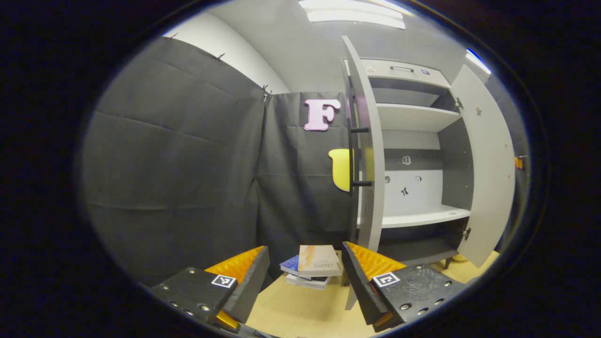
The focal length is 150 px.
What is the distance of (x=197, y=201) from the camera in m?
0.572

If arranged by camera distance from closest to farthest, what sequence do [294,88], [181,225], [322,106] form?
[181,225], [322,106], [294,88]

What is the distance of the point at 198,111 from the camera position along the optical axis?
1.895ft

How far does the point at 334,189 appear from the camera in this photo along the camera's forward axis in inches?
35.65

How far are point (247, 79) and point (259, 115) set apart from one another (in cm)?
36.9

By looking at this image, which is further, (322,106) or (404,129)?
(322,106)

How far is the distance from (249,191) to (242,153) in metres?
0.277

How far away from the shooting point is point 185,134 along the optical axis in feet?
1.726

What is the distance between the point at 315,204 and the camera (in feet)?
3.016

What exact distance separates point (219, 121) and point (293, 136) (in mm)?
503

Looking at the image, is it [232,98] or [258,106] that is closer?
[232,98]

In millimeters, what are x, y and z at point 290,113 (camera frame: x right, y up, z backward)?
(-81, 478, -1029)

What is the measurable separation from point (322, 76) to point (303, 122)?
178.9cm

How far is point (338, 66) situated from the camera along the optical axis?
5.634 feet

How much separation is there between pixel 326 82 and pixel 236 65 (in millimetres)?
1637

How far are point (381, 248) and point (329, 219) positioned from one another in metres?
0.420

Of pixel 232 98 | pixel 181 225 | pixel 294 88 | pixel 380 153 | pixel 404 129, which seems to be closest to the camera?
pixel 380 153

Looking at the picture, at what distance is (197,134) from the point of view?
1.938ft

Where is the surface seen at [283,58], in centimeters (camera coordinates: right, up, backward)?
(-26.6, 194.2, -165.2)

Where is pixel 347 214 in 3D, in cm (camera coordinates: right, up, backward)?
(29.1, -30.9, -87.8)

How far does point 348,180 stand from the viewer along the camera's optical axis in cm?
86.4

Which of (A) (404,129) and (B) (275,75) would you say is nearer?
(A) (404,129)

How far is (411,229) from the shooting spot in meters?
0.516
